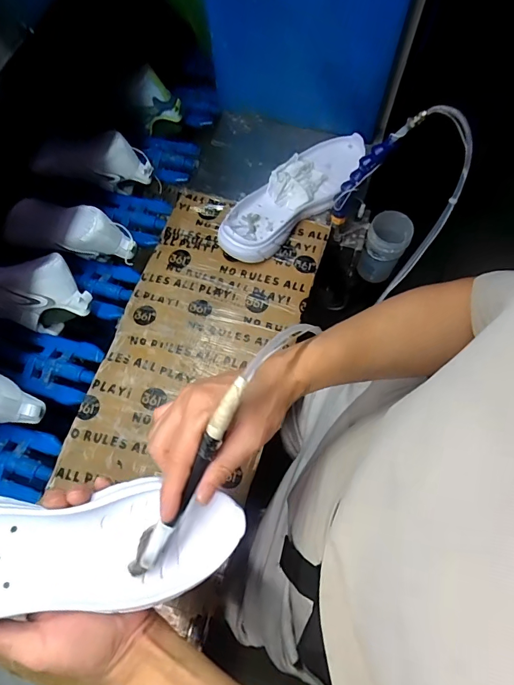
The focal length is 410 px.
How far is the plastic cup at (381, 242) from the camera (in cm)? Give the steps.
Endpoints: (403, 213), (361, 278)
True size ≈ 14.1 cm
Apparent size = √((403 − 361)² + (278 − 213)²) = 77 px
Distance = focal length × true size / apparent size = 410 × 14.1 / 77 = 75.1 cm
